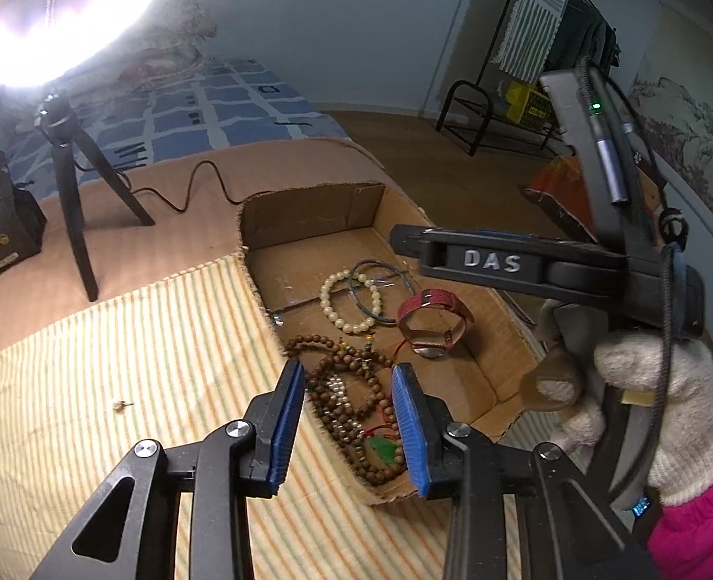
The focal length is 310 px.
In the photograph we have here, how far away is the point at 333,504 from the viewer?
18.0 centimetres

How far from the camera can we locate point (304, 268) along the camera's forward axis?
0.302 m

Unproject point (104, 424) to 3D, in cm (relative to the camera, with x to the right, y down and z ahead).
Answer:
(-19.4, 10.4, 16.5)

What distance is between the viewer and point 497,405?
0.249 meters

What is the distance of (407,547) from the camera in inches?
6.51

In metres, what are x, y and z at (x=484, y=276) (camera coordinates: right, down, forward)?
(0.048, -0.005, 0.111)

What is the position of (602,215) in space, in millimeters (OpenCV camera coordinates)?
(94, -28, 89)

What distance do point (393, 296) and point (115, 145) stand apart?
2.005 ft

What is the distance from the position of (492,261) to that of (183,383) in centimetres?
22.6

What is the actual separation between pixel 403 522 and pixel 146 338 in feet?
0.833

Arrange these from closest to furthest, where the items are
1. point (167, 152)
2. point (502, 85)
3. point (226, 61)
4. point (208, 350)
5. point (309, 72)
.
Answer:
point (208, 350), point (167, 152), point (226, 61), point (309, 72), point (502, 85)

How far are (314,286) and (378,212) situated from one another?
123mm

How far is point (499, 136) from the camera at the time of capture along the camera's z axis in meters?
1.991

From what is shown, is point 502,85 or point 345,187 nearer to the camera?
point 345,187

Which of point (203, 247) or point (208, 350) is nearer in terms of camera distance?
point (208, 350)

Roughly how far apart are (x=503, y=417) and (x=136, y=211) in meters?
0.419

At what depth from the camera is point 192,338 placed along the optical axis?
23.4 centimetres

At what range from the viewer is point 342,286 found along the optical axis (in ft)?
0.968

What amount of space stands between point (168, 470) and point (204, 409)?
160 millimetres

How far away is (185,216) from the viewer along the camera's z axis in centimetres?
32.9

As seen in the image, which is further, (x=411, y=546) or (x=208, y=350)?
(x=208, y=350)

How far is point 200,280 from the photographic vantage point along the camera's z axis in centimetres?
27.3

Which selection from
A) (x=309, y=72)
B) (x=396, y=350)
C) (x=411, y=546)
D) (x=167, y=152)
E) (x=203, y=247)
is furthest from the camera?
(x=309, y=72)
